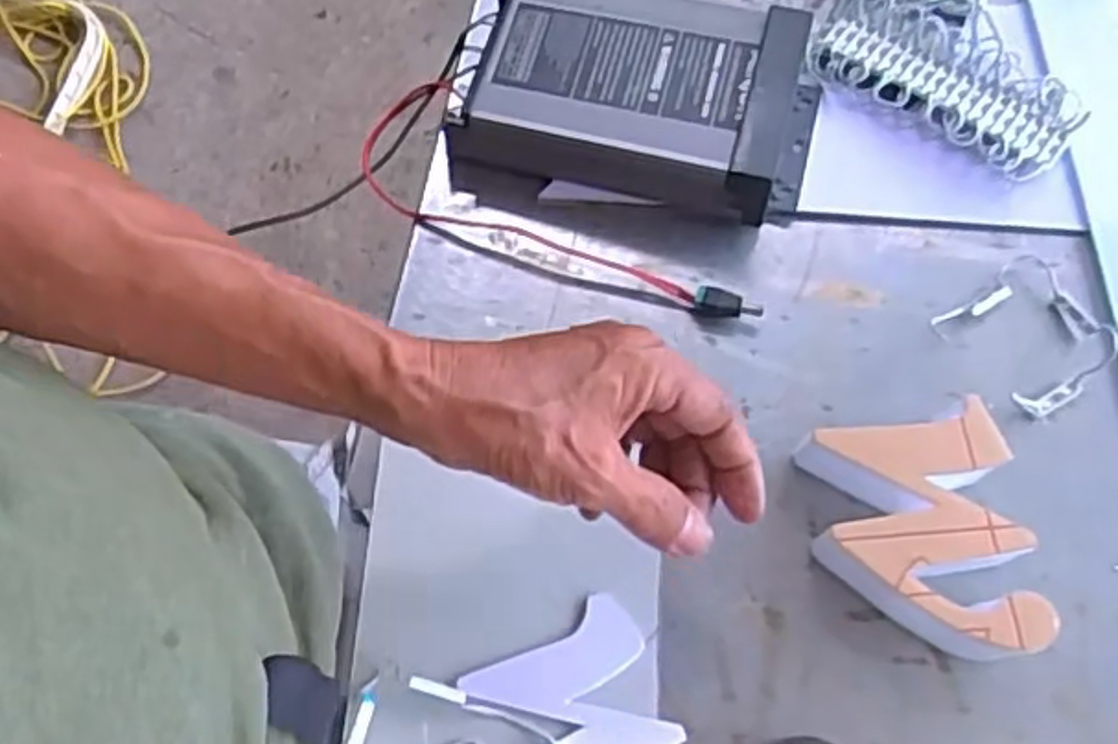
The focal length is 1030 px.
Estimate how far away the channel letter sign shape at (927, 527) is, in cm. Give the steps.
Edge pixels: (968, 394), (1026, 654)
Actual size ≈ 12.1 cm
Size in pixels = √((1026 - 968)² + (654 - 394)²) = 266 px
Depth = focal length · actual size / size in pixels = 1030 · 12.1 / 266 = 46.9 cm
